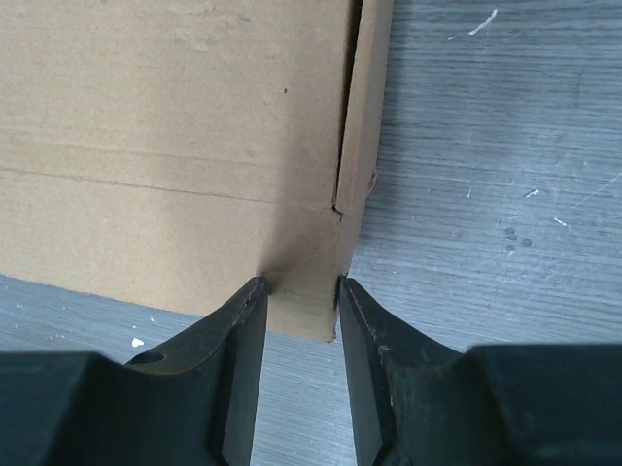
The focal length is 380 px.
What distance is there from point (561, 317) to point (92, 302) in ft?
0.928

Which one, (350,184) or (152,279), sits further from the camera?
(152,279)

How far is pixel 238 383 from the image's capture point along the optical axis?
0.084 m

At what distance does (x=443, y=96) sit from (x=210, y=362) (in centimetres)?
14.6

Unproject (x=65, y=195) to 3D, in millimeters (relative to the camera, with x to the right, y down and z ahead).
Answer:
(-103, -18, 163)

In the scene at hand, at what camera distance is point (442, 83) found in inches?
6.31

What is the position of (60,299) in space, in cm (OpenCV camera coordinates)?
(-17.7, 4.5, 27.4)

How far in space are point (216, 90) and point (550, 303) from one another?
0.568 ft

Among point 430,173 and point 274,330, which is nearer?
point 274,330

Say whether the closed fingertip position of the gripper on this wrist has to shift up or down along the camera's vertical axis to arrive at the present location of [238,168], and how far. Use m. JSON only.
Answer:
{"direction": "up", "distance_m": 0.043}

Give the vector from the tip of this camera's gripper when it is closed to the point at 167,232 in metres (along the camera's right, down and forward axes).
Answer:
(-0.054, -0.020, 0.004)

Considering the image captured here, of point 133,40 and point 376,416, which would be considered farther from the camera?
point 133,40

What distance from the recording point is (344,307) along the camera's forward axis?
4.75 inches

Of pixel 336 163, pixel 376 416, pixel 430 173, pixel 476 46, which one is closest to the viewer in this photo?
pixel 376 416

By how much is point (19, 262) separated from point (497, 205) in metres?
0.226

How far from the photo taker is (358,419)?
95mm

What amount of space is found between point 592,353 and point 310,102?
0.366 ft

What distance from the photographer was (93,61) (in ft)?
0.474

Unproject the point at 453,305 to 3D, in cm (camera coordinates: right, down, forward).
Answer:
(7.4, 3.4, 19.0)

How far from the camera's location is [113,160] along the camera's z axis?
0.152 metres

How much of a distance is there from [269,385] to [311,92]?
0.186 m

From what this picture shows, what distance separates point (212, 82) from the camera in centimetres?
13.4

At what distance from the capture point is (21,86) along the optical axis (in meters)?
0.156

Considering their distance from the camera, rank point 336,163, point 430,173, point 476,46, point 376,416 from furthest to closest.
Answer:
1. point 430,173
2. point 476,46
3. point 336,163
4. point 376,416

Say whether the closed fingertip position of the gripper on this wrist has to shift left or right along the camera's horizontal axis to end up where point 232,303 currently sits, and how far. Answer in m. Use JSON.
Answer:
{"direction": "left", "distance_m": 0.019}

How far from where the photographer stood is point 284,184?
0.136 m

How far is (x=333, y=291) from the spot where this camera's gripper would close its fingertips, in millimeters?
15
